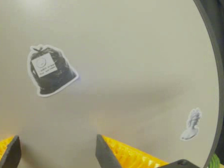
[request] Assess if point [17, 128] is at a larger distance from the camera than point [177, 136]. Return JSON.
[reply] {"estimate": false}
[request] Say how far point [60, 2] is from the pale shoe cabinet door at [87, 13]. In centimetres, please. Return JSON.
[reply] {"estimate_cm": 2.9}
[request] Work out how far the pale shoe cabinet door at [87, 13] is from the camera's viewpoint. In centimetres, please. Return JSON.
[reply] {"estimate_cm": 13.7}
[request] Report the depth value at point [47, 141]. In centimetres, please. Return JSON.
[reply] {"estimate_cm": 13.2}
